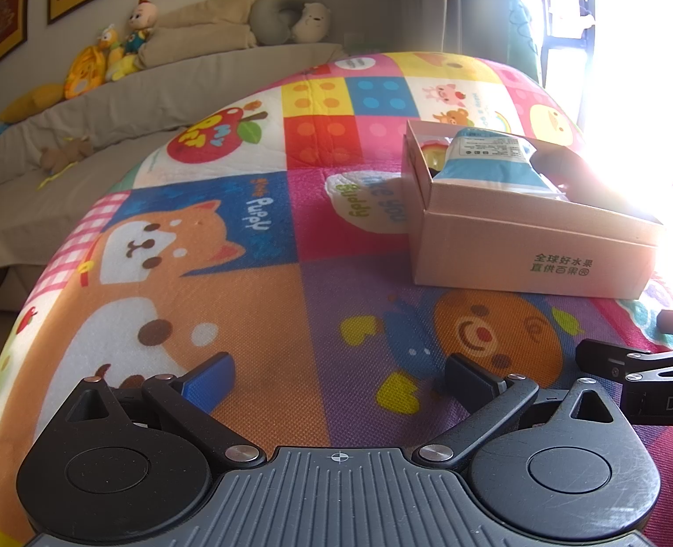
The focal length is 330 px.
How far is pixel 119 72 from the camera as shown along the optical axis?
938 millimetres

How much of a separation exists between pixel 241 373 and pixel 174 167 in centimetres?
32.7

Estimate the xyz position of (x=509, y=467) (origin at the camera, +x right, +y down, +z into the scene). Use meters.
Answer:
(0.035, 0.039, 0.051)

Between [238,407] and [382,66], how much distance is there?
561mm

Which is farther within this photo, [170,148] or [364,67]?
[364,67]

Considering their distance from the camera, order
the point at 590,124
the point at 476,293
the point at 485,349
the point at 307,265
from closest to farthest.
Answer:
the point at 485,349
the point at 476,293
the point at 307,265
the point at 590,124

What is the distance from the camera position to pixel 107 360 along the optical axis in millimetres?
153

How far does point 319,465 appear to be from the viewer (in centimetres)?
5.8

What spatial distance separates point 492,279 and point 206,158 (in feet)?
1.175

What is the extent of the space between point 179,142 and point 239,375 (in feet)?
1.239

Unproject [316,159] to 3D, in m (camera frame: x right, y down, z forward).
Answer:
(-0.025, -0.144, 0.399)

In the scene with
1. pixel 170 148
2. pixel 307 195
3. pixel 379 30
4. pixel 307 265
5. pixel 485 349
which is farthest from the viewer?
pixel 379 30

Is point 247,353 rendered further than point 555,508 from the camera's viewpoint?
Yes

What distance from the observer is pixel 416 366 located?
0.515 ft

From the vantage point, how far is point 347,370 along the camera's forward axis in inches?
6.18

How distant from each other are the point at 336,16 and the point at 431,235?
1.349 metres

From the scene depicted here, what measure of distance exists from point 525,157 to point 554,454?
0.214 meters

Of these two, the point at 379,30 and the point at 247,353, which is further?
the point at 379,30

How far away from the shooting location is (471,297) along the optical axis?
19.7 cm

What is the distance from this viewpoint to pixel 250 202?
0.314 m

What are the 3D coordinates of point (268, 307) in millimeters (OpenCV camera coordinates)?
(-41, 20, 194)

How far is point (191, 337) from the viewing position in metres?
0.173

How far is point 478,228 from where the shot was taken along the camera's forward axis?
17.3cm
